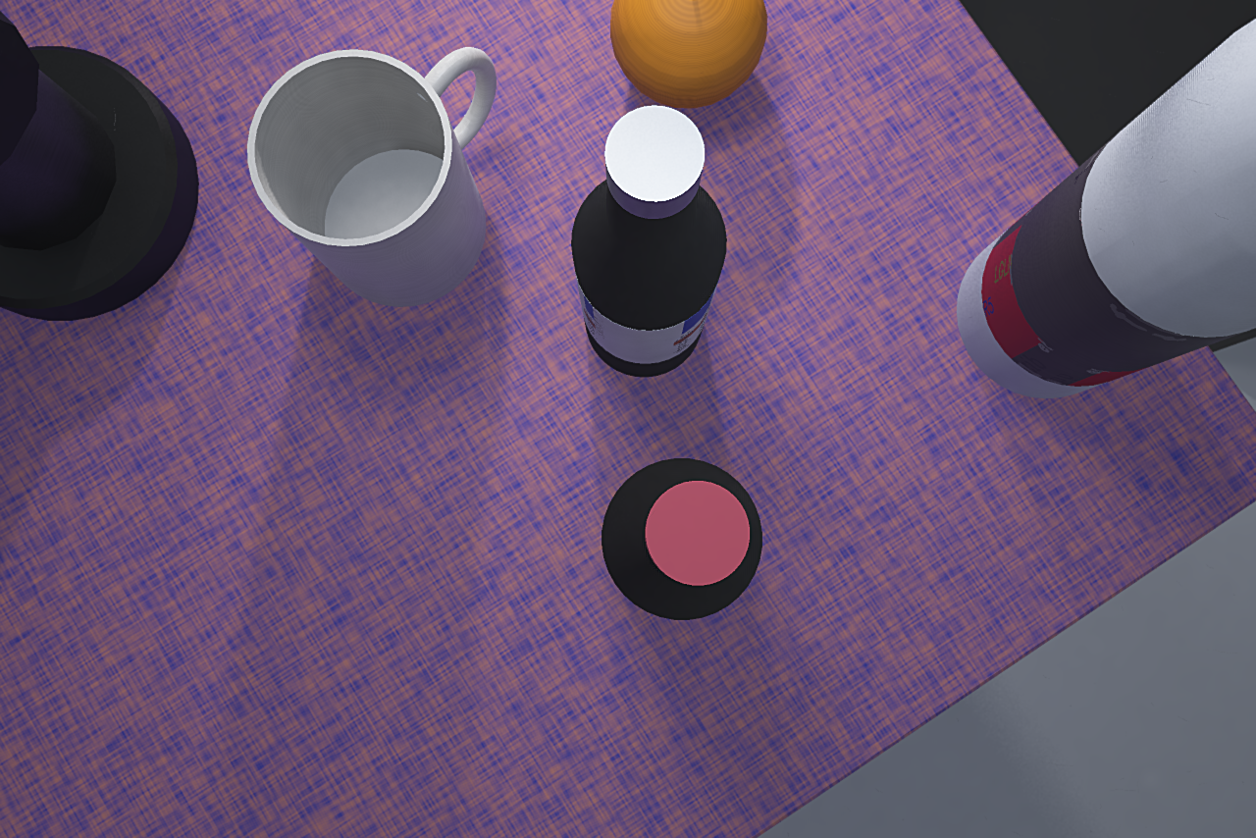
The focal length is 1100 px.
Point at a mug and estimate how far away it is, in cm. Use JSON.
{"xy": [375, 170], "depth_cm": 56.4}
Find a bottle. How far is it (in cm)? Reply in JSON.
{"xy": [649, 245], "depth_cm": 37.2}
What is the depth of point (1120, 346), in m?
0.434
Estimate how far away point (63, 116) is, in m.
0.484
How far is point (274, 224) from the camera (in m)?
0.565
